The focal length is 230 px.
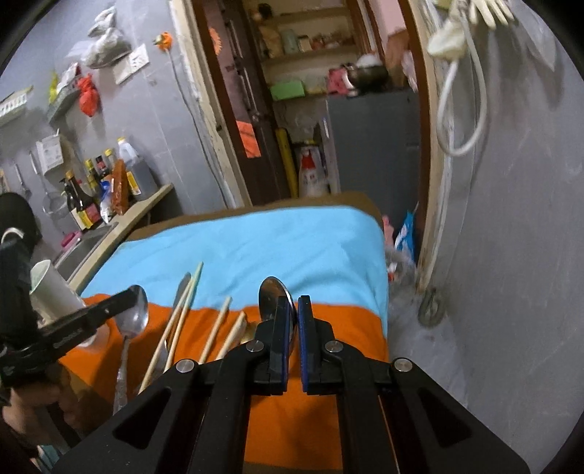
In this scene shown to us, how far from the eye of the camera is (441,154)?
556 millimetres

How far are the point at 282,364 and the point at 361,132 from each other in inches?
39.73

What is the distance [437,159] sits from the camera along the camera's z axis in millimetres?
580

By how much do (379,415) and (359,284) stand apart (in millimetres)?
183

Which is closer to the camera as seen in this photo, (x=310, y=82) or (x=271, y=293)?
(x=271, y=293)

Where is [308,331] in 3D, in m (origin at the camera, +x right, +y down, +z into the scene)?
(0.007, 0.035, 0.084)

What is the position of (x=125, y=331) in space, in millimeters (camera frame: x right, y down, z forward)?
(-161, 86, 163)

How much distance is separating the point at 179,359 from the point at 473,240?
2.876 ft

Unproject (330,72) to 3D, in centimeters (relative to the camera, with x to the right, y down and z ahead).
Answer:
(29.3, -124.7, 127.0)

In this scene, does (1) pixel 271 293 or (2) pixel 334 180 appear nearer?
(1) pixel 271 293

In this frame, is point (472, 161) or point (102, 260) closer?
point (102, 260)

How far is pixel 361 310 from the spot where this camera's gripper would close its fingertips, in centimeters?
10.3

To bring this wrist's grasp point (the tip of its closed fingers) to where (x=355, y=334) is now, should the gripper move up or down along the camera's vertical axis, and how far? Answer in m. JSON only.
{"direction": "down", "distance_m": 0.044}

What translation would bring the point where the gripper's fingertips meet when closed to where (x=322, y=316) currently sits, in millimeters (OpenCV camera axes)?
(29, 32, 71)

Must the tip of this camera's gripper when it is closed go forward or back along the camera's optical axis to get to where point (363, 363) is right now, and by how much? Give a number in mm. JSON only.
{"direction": "back", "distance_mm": 64}

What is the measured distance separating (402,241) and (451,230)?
1.069 ft

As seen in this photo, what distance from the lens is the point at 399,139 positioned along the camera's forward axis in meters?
0.869

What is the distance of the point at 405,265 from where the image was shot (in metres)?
0.948

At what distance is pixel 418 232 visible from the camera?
0.878 meters

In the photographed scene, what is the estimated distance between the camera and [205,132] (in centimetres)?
61.0

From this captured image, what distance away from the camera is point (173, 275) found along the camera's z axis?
0.928ft

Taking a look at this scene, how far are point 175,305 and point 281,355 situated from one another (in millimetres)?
223

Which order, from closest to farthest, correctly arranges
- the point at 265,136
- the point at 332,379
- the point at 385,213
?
the point at 332,379 < the point at 385,213 < the point at 265,136

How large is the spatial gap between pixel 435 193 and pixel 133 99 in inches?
44.17

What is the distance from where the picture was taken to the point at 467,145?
1.428 feet

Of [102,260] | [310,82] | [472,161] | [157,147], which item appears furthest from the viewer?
[310,82]

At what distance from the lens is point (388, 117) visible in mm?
811
